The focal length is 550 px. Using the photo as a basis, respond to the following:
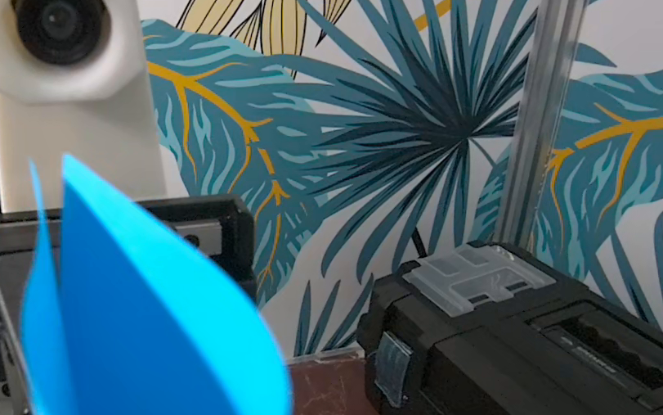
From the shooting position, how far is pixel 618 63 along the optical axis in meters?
0.748

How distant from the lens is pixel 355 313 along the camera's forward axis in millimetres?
900

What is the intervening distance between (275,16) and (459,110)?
0.279 meters

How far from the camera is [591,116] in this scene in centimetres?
78.8

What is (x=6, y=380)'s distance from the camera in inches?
5.68

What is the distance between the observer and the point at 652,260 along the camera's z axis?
73.7 centimetres

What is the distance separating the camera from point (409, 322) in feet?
2.085

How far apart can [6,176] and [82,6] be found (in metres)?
0.054

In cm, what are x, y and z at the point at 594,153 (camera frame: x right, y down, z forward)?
(28.6, -5.2, 78.8)

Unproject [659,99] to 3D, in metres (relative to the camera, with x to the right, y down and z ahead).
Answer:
(0.311, -0.095, 0.711)

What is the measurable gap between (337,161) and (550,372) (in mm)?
337

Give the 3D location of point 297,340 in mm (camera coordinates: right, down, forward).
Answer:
(-59, 195, 879)

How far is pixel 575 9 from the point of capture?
2.547ft

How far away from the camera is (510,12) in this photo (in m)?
0.777

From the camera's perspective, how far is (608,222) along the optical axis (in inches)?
30.80

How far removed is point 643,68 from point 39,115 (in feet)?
2.324

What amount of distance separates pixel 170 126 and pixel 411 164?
0.332 m
